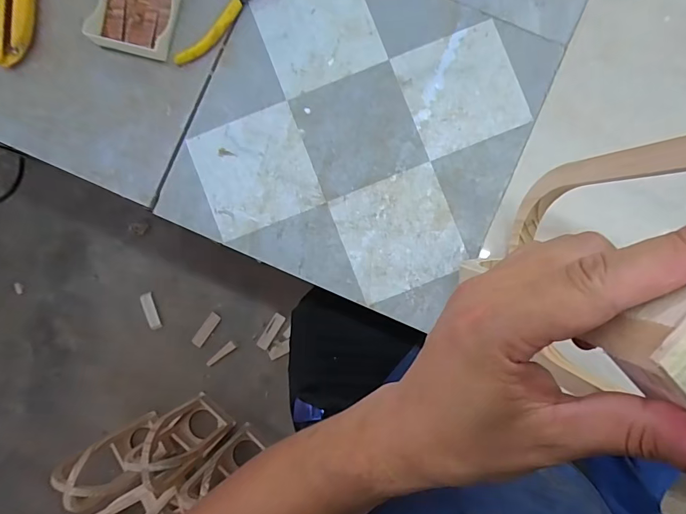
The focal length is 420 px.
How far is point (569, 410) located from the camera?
0.474 ft

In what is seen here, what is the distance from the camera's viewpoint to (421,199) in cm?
38.9

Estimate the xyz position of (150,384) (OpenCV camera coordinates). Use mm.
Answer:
(-511, 345, 1167)

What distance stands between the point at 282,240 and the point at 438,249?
14.6cm

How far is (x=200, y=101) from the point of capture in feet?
1.382

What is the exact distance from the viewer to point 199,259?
1135mm

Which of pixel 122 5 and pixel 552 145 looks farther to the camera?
pixel 122 5

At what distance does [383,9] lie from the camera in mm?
407

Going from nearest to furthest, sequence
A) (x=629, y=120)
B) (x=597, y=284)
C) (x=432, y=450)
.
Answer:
(x=597, y=284) < (x=432, y=450) < (x=629, y=120)

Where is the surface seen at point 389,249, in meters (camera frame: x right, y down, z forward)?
(0.045, -0.006, 0.389)

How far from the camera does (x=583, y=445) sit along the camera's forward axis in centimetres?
14.2

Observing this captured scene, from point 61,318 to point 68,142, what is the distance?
3.015 ft

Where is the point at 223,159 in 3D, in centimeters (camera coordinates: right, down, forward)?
(-11.1, -9.2, 41.5)

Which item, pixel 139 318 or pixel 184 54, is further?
pixel 139 318

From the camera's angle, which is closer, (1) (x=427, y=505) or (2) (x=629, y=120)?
(1) (x=427, y=505)

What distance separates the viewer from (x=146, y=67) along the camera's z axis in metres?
0.421

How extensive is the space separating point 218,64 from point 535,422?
41.3 centimetres

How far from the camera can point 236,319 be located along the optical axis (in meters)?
1.110

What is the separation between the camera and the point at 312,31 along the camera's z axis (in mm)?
414

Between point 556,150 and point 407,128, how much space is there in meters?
0.140

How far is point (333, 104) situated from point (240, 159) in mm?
102

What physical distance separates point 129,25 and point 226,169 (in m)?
0.161

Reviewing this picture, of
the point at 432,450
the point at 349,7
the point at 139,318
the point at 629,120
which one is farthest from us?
the point at 139,318
